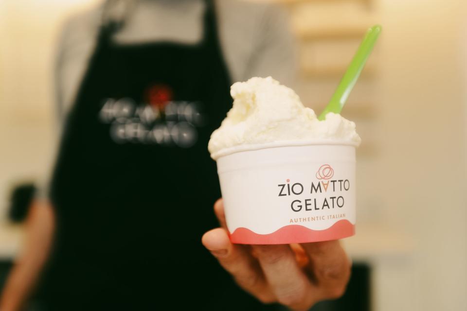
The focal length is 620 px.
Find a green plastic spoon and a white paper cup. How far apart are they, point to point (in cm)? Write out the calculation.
Green plastic spoon: pixel (351, 72), depth ≈ 41.0 cm
White paper cup: pixel (288, 192), depth ≈ 38.5 cm
Offset in the image plane ≈ 8.9 cm
Depth offset = 41.0 - 38.5 = 2.5 cm
Total distance = √(offset in the image plane² + depth offset²) = √(8.9² + 2.5²) = 9.2 cm
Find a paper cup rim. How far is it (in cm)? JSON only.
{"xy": [279, 145], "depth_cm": 38.4}
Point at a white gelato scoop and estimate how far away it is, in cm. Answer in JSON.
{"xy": [275, 119], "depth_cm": 39.0}
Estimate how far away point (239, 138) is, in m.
0.395
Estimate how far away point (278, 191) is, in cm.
38.6
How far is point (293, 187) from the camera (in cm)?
38.5
